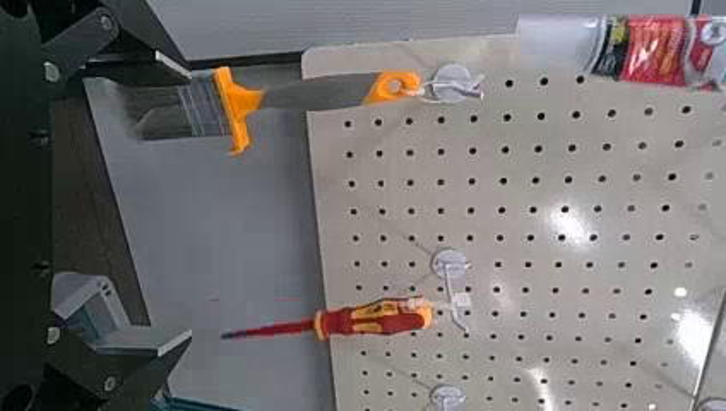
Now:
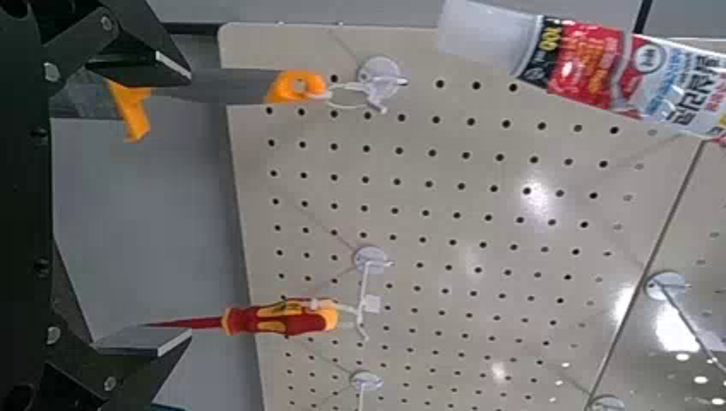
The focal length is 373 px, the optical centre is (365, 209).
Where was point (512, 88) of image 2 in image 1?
[579, 80]
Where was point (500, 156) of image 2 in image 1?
[572, 147]
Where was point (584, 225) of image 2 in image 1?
[666, 208]
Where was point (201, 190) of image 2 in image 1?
[277, 210]
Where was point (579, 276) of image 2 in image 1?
[666, 263]
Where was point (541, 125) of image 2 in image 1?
[611, 113]
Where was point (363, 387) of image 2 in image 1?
[446, 404]
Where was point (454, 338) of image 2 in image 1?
[538, 341]
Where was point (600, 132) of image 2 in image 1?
[671, 113]
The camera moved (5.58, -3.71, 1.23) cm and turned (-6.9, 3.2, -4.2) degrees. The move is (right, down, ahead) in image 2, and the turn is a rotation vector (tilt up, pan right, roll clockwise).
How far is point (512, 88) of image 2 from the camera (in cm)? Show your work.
Same point in image 1: (579, 80)
Lens distortion: small
Corrected for the turn = (579, 80) rotated by (6.9, -3.2, 4.2) degrees = (572, 48)
Shift in x = 572 - 512 = 60 px
Pixels from centre = 572 - 365 = 207 px
Depth = (focal length * move right - pixels from centre * move ahead) / shift = (373 * 5.58 - 207 * 1.23) / 60 = (2081.34 - 254.61) / 60 = 1826.73 / 60 = 30.4 cm
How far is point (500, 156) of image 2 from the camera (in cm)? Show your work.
Same point in image 1: (572, 147)
Lens distortion: small
Corrected for the turn = (572, 147) rotated by (6.9, -3.2, 4.2) degrees = (556, 117)
Shift in x = 556 - 500 = 56 px
Pixels from centre = 556 - 365 = 191 px
Depth = (focal length * move right - pixels from centre * move ahead) / shift = (373 * 5.58 - 191 * 1.23) / 56 = (2081.34 - 234.93) / 56 = 1846.41 / 56 = 33.0 cm
